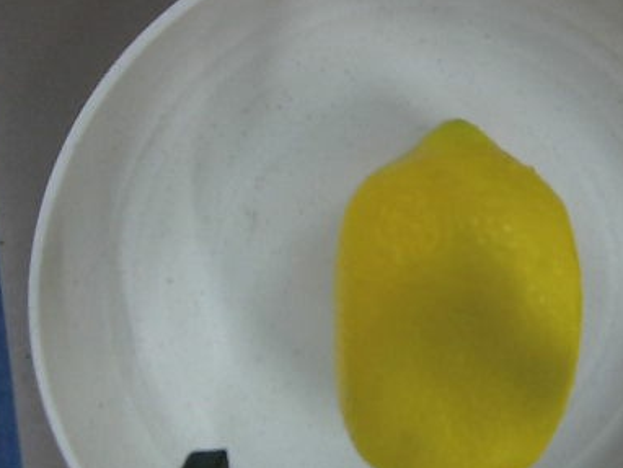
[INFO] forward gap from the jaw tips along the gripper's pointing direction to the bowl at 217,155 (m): 0.049
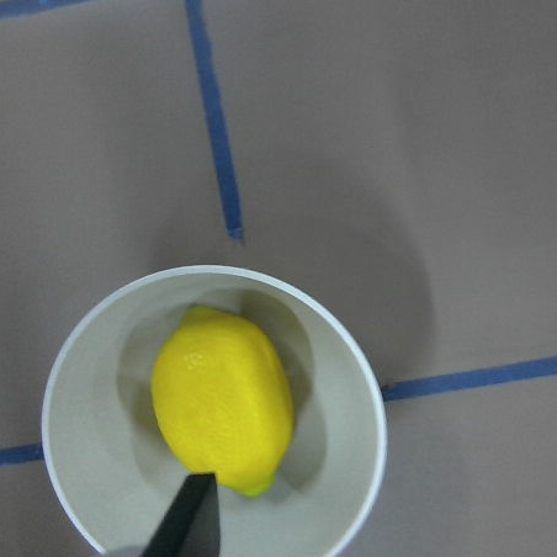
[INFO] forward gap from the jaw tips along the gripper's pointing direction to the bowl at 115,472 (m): 0.115
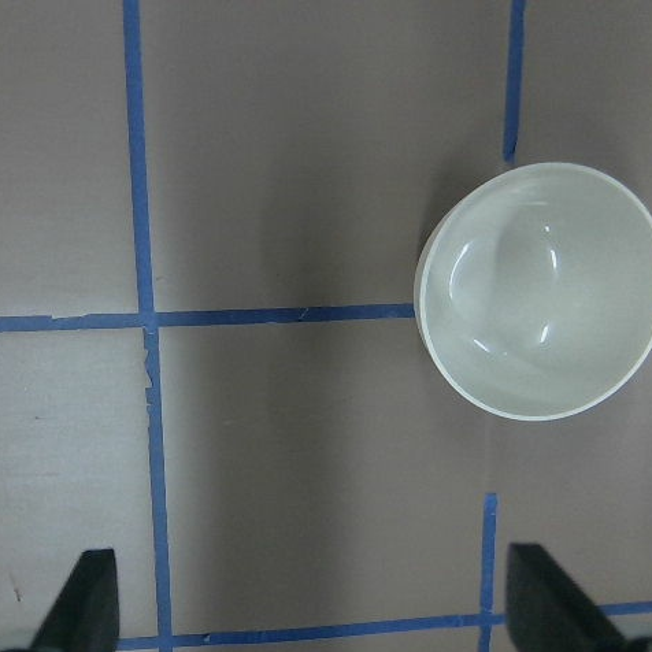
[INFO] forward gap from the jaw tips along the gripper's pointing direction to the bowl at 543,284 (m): 0.284
